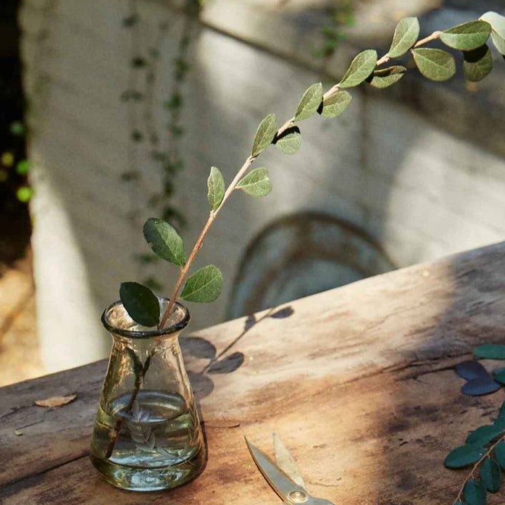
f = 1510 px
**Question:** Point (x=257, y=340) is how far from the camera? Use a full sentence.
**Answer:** The estimated depth of point (x=257, y=340) from the camera is 103.6 cm.

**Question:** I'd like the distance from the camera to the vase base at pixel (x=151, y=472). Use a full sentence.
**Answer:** The vase base at pixel (x=151, y=472) sits 87.4 cm from the camera.

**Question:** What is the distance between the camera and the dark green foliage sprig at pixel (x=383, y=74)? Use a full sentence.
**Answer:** The image puts the dark green foliage sprig at pixel (x=383, y=74) at a depth of 89.2 cm.

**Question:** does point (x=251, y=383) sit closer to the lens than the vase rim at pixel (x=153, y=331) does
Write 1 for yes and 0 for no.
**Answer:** 0

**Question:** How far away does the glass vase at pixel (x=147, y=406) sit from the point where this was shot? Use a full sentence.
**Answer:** The glass vase at pixel (x=147, y=406) sits 87.3 cm from the camera.

